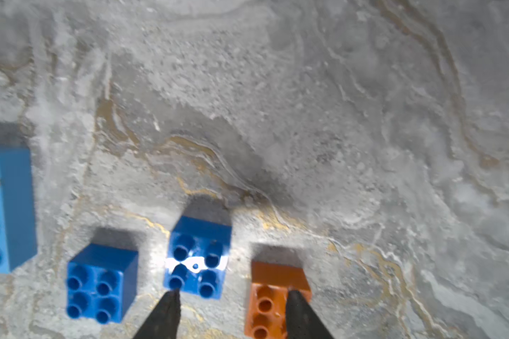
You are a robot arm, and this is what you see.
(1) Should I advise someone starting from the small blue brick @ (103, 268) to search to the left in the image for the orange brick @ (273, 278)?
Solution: no
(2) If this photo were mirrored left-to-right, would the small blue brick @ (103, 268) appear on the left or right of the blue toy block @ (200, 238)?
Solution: right
